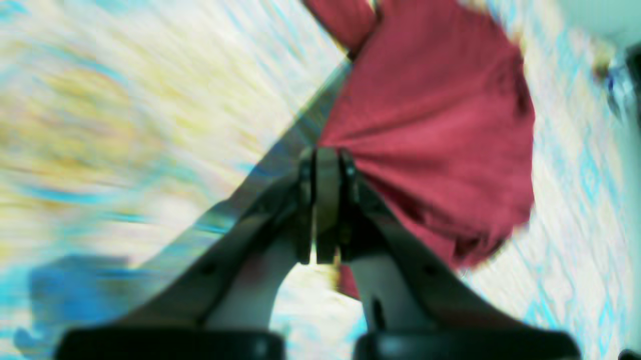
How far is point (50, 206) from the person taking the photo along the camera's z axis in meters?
0.152

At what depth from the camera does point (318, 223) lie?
0.322 feet

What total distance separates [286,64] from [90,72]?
5.53 inches

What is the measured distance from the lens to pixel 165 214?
178 mm

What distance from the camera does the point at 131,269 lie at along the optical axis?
16.4 cm

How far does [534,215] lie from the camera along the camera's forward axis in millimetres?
398

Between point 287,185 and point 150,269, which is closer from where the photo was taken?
point 287,185

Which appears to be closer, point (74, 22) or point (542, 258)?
point (74, 22)

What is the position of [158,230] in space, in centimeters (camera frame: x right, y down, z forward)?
(-10.7, 3.1, 17.4)

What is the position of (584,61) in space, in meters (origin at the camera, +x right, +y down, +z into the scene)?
(0.609, -0.286, 0.630)

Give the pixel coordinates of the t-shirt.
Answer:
(440,125)

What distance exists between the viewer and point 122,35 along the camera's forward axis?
0.606 ft

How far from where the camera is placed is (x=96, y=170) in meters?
0.166

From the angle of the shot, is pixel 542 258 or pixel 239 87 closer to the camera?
pixel 239 87

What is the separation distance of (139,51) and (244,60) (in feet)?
0.240

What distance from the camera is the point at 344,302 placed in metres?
0.225

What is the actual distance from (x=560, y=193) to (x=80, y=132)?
0.616m

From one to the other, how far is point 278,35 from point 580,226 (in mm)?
567
